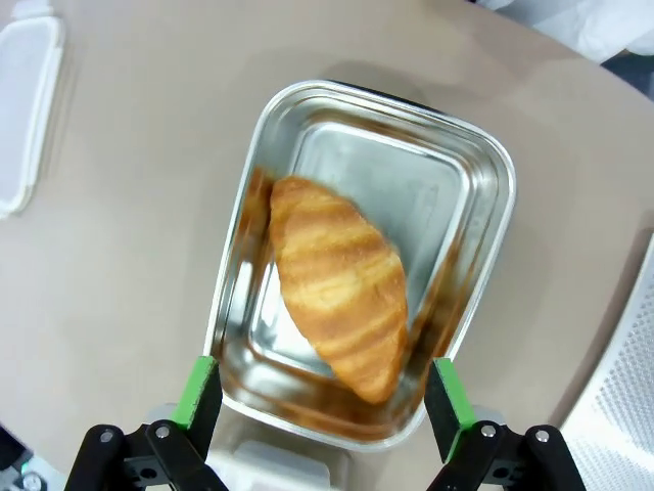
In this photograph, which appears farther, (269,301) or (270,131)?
(269,301)

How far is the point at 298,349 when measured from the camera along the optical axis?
0.24 m

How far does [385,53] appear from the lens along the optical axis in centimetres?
19.7

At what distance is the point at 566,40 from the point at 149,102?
28.5 centimetres

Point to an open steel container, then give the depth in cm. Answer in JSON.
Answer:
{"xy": [491, 165], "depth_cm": 16.6}

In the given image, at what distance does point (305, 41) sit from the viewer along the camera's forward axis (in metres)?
0.20

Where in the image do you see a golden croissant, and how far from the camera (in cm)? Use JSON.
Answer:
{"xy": [337, 287], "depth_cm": 18.3}

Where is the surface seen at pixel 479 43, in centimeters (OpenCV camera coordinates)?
(9.2, -12.6, 18.7)

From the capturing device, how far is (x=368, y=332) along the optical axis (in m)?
0.19

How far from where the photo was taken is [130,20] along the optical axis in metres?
0.21

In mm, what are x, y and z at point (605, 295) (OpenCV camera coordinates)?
(196, 30, 209)

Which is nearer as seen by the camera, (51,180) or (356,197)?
(356,197)

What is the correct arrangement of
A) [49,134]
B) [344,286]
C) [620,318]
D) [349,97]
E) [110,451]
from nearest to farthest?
[110,451]
[349,97]
[344,286]
[620,318]
[49,134]

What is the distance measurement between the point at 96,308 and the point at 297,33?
262 millimetres

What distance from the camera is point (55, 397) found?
1.011ft

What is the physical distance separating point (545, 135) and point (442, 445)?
7.46 inches

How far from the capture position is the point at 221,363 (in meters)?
0.21

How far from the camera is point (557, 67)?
18.2 cm

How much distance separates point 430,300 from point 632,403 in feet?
0.74
